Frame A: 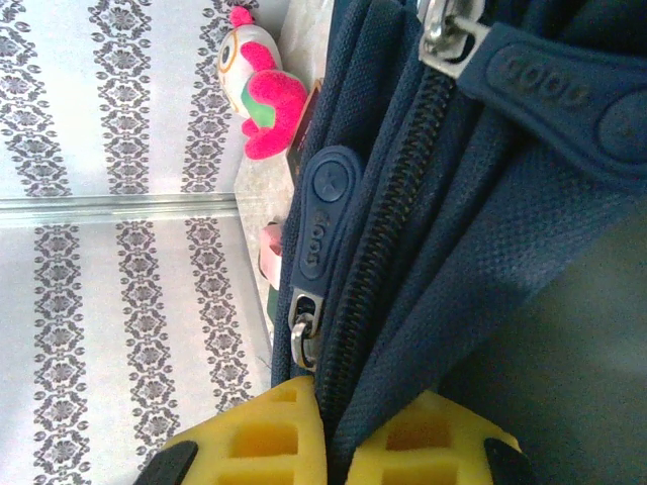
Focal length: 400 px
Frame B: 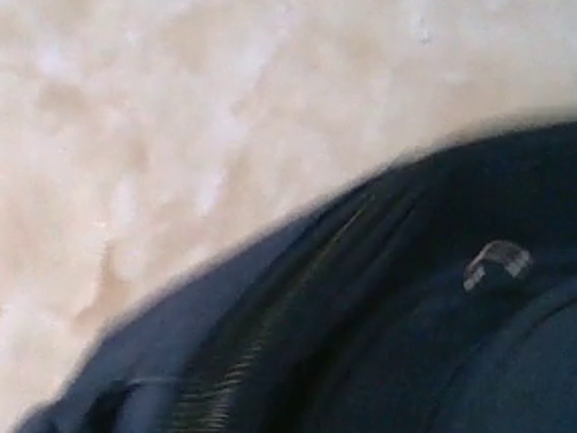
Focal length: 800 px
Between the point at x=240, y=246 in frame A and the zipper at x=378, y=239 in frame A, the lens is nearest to the zipper at x=378, y=239 in frame A.
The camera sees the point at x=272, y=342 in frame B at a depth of 136 millimetres.
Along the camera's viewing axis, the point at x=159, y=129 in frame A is 671 millimetres out.
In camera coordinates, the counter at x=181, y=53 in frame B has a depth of 252 millimetres.
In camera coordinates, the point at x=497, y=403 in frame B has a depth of 165 millimetres.
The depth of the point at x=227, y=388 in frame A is 729 millimetres.
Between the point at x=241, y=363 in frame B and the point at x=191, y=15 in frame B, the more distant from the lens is the point at x=191, y=15 in frame B.
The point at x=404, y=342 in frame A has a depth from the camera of 62 millimetres.
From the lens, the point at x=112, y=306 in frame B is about 215 millimetres away.
